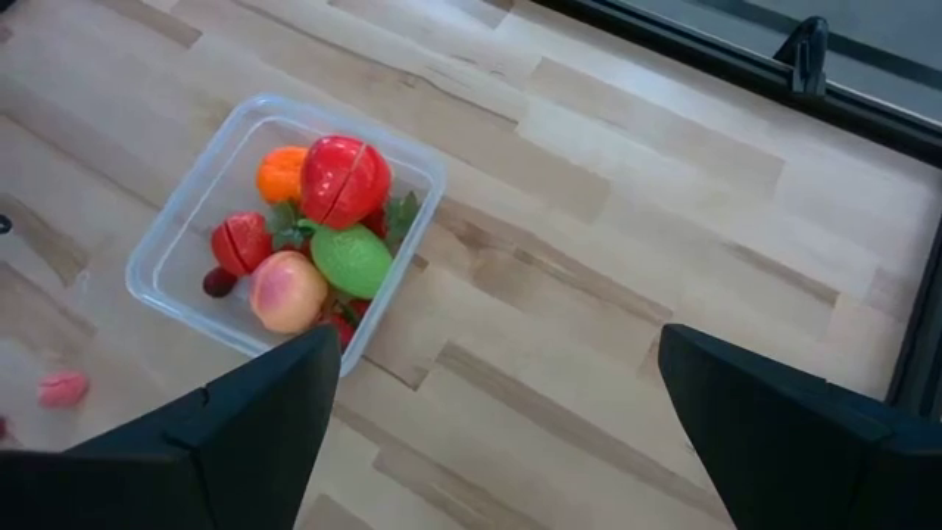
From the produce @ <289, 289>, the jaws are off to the right as seen in the photo.
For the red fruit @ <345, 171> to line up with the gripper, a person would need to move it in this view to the right.
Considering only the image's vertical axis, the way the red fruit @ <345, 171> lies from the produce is up.
